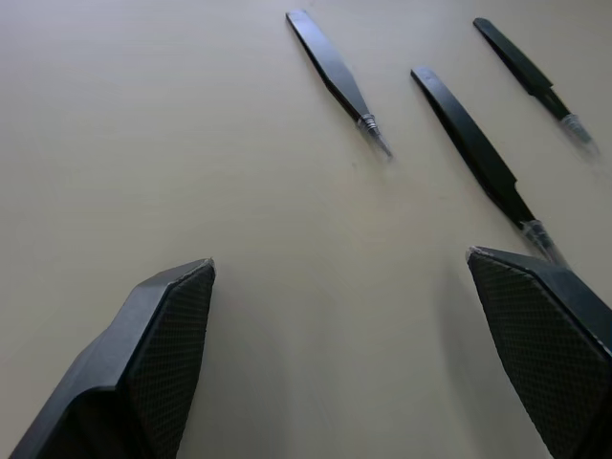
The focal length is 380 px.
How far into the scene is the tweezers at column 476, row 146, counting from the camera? 148 mm
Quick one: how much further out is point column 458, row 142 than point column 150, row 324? 89 mm
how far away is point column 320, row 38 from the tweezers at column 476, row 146 88 mm
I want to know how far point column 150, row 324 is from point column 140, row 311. 4 mm
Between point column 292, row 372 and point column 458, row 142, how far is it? 114 mm
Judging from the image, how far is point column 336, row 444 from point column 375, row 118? 118 mm
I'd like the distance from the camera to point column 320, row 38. 177 mm
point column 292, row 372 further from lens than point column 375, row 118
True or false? False
